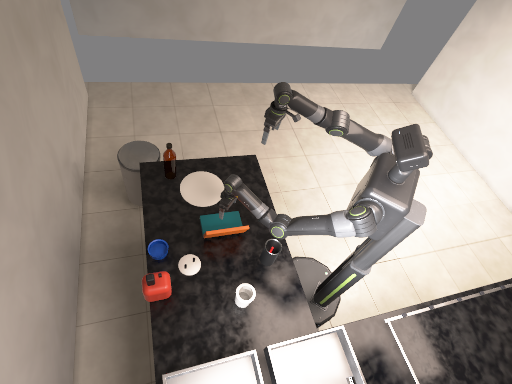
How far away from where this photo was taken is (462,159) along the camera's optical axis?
13.101 ft

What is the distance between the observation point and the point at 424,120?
4367 millimetres

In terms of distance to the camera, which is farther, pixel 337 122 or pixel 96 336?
pixel 96 336

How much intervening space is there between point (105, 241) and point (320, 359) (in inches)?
73.70

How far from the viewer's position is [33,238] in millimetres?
1537

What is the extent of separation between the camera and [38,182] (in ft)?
5.515

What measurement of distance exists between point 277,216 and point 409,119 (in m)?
3.769

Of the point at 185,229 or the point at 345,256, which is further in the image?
the point at 345,256

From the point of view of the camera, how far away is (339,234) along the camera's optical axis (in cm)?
120.5

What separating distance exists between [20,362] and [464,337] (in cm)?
207.5

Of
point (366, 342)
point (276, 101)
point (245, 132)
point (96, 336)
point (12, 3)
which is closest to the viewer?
point (276, 101)

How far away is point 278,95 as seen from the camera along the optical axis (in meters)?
1.126

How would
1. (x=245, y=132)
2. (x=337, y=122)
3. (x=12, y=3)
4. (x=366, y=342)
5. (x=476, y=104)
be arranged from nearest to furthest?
(x=337, y=122), (x=366, y=342), (x=12, y=3), (x=245, y=132), (x=476, y=104)

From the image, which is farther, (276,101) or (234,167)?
(234,167)

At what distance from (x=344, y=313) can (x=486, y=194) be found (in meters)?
2.569

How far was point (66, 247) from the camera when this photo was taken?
204.2 cm

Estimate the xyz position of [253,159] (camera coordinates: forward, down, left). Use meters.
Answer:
(2.027, -0.216, 0.017)

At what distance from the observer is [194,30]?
433.0 centimetres

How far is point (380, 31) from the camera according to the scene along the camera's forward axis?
5149 mm

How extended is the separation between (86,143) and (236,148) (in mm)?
1484

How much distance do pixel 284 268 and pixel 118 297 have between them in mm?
1350

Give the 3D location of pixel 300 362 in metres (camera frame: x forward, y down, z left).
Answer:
(1.348, 0.754, -0.197)

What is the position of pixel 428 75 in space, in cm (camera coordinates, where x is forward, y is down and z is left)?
(441.2, -168.6, -249.6)
